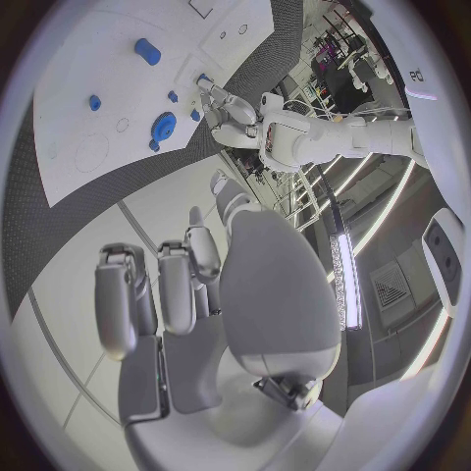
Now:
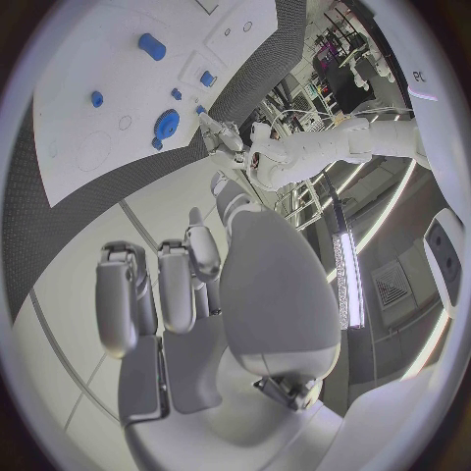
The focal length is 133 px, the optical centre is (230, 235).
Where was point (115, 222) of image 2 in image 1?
[113, 222]
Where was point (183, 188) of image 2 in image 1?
[182, 190]
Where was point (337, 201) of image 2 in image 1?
[334, 203]
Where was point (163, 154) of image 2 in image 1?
[160, 156]
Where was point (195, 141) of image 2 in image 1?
[192, 144]
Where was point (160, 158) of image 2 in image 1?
[157, 160]
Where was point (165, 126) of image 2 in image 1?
[162, 128]
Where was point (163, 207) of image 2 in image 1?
[161, 208]
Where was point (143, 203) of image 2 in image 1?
[141, 204]
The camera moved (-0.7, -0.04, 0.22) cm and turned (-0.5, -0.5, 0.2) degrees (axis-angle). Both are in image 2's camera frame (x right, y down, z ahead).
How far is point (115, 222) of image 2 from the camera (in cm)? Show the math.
Same point in image 1: (113, 222)
Lens distortion: too large to triangulate
Depth ≈ 76.9 cm
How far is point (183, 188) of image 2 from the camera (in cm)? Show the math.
Same point in image 1: (182, 190)
Lens distortion: too large to triangulate
Depth ≈ 117.1 cm
